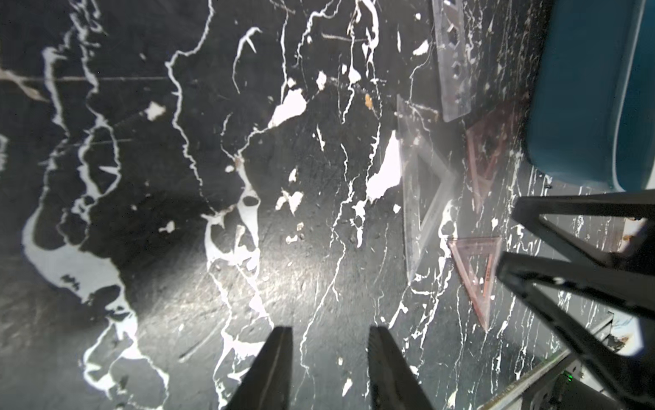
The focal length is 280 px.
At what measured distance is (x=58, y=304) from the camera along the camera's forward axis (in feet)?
0.334

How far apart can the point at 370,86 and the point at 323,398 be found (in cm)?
17.4

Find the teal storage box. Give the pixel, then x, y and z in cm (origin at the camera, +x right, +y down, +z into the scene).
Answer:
[604, 55], at (21.1, -10.7, 20.4)

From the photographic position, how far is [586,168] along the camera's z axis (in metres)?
0.224

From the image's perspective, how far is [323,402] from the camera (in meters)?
0.180

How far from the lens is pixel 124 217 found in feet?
0.348

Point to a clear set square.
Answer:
(424, 196)

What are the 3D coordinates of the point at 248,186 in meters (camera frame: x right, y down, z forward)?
(-0.036, -0.008, 0.129)

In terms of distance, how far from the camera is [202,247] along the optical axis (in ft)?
0.406

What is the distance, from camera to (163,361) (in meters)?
0.125

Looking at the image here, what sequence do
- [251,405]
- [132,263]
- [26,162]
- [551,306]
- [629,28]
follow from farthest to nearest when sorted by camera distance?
[629,28], [551,306], [132,263], [26,162], [251,405]

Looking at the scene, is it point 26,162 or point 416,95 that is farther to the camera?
point 416,95

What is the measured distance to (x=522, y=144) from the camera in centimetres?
26.5

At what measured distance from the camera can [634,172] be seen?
29.1cm

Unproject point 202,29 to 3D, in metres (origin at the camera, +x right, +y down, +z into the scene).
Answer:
(-0.049, -0.064, 0.106)

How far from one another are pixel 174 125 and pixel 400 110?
4.81 inches

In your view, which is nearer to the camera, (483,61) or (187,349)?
(187,349)

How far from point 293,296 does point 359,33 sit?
13.4 centimetres

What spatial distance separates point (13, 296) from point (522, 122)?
341 millimetres
